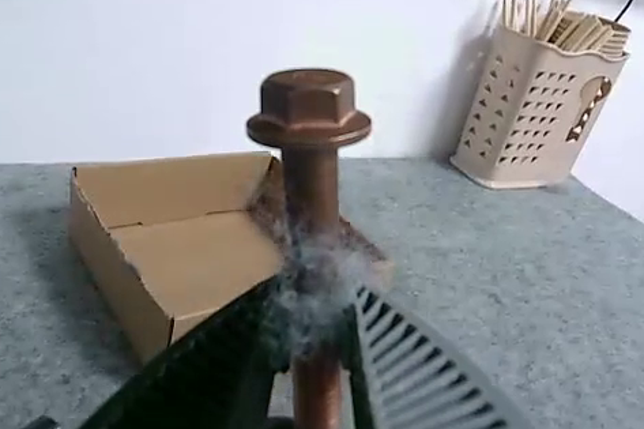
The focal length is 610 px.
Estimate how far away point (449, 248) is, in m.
0.531
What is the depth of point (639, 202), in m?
1.067
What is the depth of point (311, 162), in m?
0.114
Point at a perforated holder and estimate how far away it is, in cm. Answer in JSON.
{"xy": [538, 98], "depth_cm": 65.8}
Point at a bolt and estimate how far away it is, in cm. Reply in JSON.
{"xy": [307, 117], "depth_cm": 11.1}
